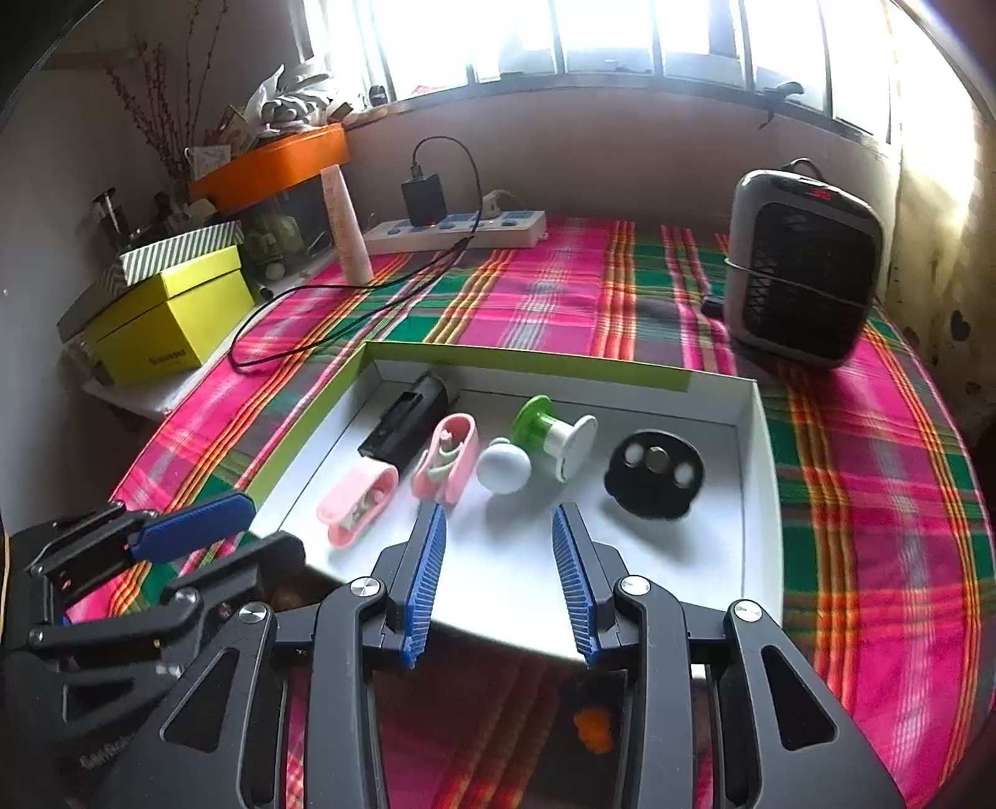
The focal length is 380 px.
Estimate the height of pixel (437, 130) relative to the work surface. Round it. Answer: 15 cm
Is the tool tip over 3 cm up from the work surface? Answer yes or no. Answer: yes
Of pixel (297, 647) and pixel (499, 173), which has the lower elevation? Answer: pixel (499, 173)
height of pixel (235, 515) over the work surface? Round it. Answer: 6 cm
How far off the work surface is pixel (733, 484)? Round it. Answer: 0 cm
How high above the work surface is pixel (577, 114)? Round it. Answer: 15 cm
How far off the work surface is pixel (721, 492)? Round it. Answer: 0 cm
